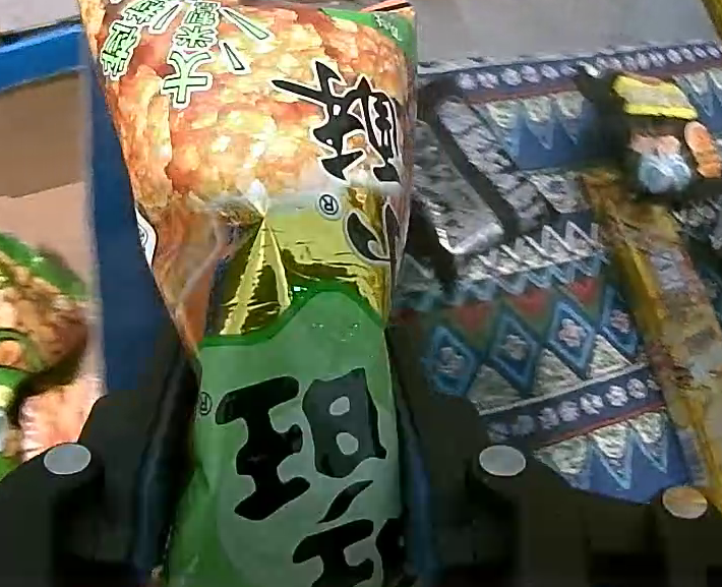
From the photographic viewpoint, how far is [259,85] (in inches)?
3.86

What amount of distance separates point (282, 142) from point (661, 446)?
300 millimetres

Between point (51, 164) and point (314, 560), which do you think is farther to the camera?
point (51, 164)

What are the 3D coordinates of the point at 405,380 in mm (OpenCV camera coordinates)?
(7, 14, 98)

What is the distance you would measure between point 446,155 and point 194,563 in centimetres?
28.3

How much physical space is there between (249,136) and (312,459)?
0.050 metres

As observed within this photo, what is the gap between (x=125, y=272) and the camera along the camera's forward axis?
233 mm

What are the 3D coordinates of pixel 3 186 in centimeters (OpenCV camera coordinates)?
(-21.3, -5.8, 32.6)

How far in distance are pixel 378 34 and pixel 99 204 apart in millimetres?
145

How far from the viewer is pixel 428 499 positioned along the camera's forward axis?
0.080 metres

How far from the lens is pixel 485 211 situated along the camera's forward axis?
32.3 cm

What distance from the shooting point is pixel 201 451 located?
83 millimetres

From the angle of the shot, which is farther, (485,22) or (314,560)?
(485,22)

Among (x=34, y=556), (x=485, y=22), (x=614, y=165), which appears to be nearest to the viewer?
(x=34, y=556)

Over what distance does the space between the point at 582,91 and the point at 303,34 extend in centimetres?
32.3

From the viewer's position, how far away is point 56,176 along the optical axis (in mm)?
330

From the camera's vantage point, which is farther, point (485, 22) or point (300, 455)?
point (485, 22)

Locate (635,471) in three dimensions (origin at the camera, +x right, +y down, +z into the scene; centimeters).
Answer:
(14.6, 9.9, 30.1)

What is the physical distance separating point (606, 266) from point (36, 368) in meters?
0.312

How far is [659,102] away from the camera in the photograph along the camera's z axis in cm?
34.1

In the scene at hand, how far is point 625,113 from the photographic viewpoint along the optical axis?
336 mm

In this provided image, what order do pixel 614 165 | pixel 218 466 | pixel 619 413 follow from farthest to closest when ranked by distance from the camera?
pixel 614 165 > pixel 619 413 > pixel 218 466

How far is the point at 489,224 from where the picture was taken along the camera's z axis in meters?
0.320
